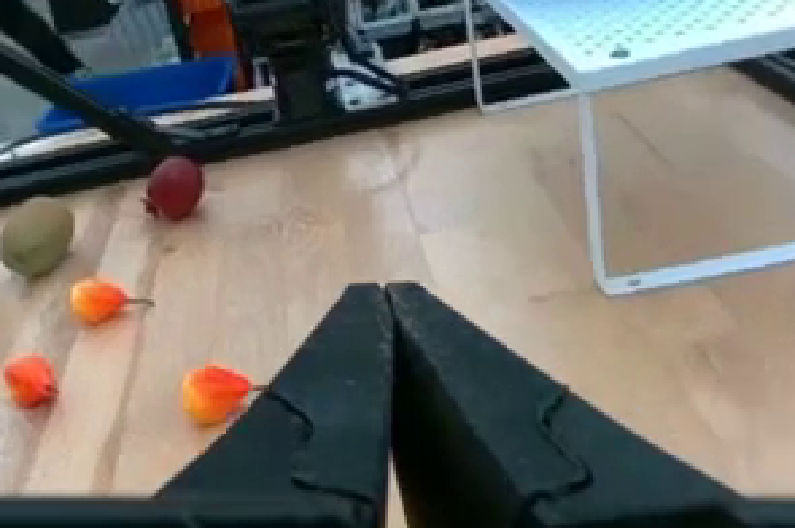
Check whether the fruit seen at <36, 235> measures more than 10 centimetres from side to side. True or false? false
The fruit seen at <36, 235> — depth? about 654 millimetres
